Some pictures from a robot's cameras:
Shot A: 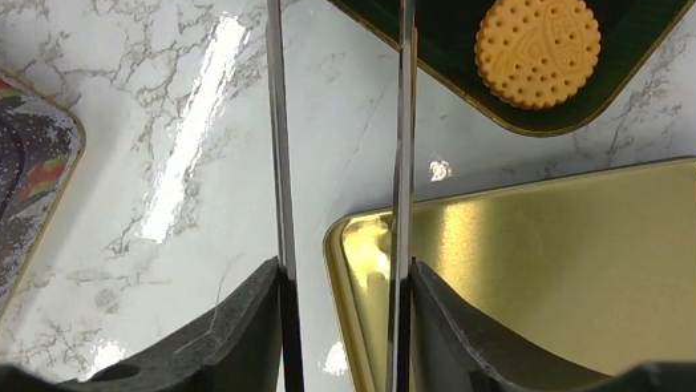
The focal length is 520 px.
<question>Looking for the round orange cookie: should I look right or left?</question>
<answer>Right</answer>
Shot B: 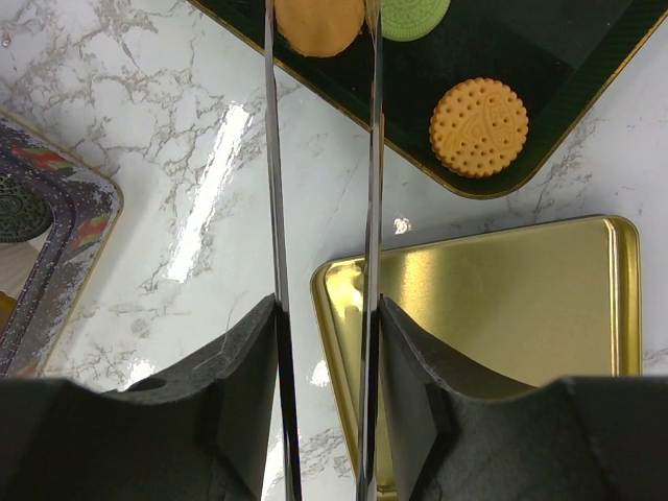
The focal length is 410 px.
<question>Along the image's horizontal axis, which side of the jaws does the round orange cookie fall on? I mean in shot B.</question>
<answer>Right</answer>
